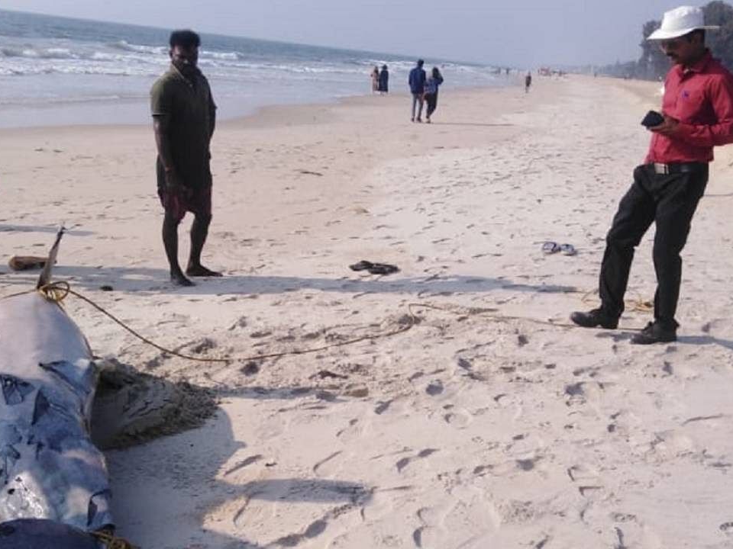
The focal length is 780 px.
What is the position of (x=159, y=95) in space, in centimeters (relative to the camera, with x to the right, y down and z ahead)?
(-155, -134, 584)

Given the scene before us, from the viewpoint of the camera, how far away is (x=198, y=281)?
21.2 feet

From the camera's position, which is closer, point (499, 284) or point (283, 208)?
point (499, 284)

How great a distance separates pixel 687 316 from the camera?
5.62m

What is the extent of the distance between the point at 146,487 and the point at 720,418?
2.86m

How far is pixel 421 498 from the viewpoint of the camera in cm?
326

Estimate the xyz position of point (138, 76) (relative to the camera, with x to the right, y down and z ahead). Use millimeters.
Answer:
(-9869, -8580, 33714)

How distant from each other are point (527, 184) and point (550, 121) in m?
15.7

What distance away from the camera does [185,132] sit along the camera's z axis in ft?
19.7

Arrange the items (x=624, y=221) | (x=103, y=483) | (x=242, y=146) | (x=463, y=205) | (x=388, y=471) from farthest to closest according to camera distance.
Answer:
(x=242, y=146)
(x=463, y=205)
(x=624, y=221)
(x=388, y=471)
(x=103, y=483)

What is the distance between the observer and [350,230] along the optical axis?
8.57 m

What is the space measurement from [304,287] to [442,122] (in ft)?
61.8

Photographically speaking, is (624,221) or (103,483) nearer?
(103,483)

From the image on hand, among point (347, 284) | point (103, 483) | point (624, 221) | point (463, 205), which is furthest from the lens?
point (463, 205)

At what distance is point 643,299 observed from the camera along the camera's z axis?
613cm

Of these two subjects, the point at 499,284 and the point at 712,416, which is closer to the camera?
the point at 712,416

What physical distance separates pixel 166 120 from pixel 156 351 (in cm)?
198

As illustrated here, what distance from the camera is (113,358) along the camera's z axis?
4.40 metres

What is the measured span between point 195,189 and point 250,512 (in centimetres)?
365

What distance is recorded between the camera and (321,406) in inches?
162

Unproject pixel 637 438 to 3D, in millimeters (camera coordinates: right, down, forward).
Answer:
(1317, 801, 3806)

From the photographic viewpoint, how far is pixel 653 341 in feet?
16.4

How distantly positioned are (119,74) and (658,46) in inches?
1281
